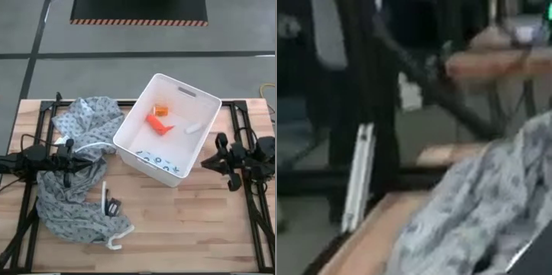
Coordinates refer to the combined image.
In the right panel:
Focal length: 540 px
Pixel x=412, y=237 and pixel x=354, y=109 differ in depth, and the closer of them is pixel x=412, y=237.
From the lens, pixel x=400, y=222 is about 0.711 m away.
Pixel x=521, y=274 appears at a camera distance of 0.076 m.
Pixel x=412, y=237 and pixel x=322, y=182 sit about 0.356 m from each other.
